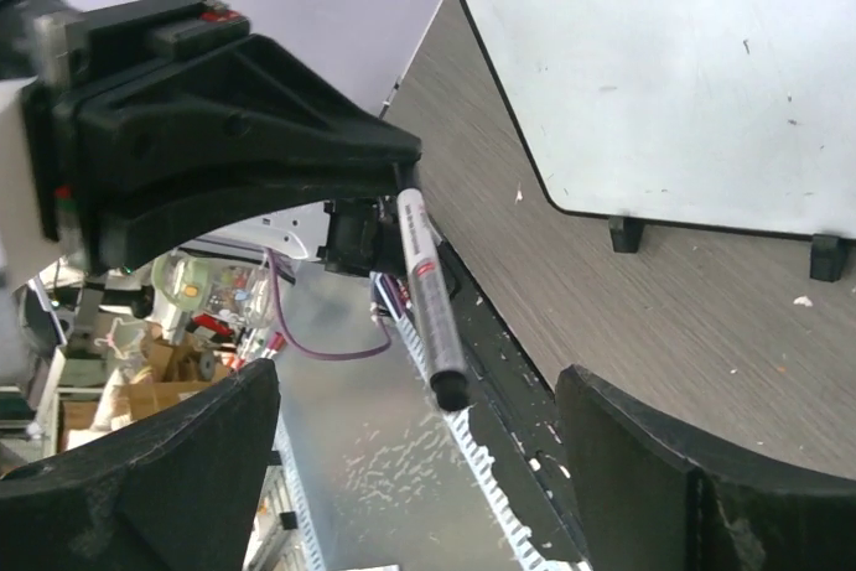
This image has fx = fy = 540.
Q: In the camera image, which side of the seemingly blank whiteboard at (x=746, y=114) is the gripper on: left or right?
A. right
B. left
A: B.
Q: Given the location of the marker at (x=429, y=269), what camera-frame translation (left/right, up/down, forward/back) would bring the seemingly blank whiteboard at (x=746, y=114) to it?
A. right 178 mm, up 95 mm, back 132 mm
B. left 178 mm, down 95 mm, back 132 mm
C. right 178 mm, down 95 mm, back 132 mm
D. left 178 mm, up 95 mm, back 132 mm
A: B.
